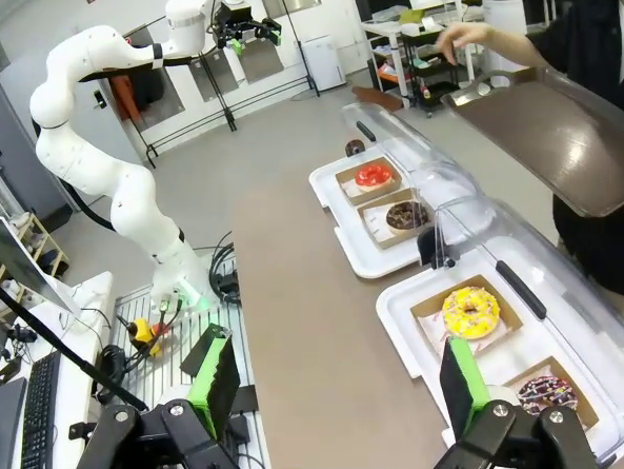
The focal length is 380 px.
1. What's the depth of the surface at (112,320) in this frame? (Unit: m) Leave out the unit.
1.127
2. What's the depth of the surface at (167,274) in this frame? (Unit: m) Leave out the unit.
0.989
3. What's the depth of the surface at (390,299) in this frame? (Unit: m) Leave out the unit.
0.659
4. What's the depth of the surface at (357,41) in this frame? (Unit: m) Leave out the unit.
3.797
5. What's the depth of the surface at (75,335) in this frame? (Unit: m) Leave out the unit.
1.014
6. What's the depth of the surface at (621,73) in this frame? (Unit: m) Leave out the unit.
0.369
